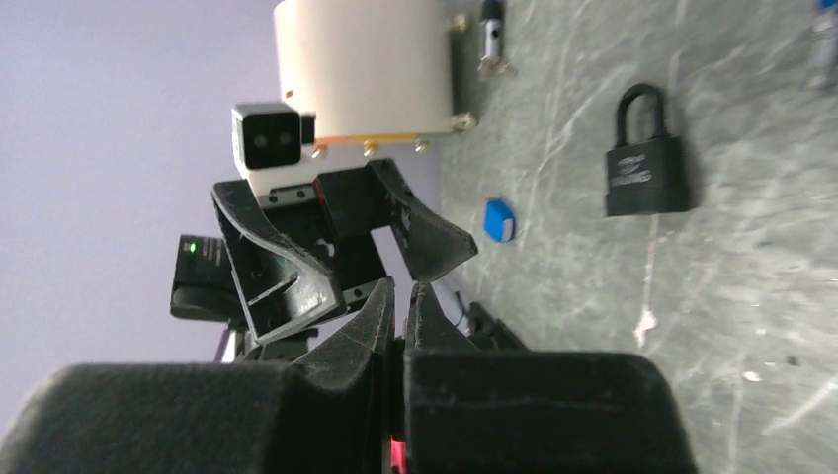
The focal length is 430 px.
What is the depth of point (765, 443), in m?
0.242
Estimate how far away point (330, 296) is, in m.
0.194
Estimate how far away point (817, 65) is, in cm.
19.6
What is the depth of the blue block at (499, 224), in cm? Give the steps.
Real span: about 5.1 cm
Endpoints: (499, 199), (499, 241)
Span in the image = 241 - 199 = 42 px
Depth = focal length * real span / span in the image = 430 * 5.1 / 42 = 52.2 cm
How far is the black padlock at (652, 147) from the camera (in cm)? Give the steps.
Real span: about 4.4 cm
Endpoints: (611, 150), (682, 146)
Span in the image = sqrt((682 - 611)^2 + (150 - 146)^2) = 71 px
Depth = focal length * real span / span in the image = 430 * 4.4 / 71 = 26.6 cm
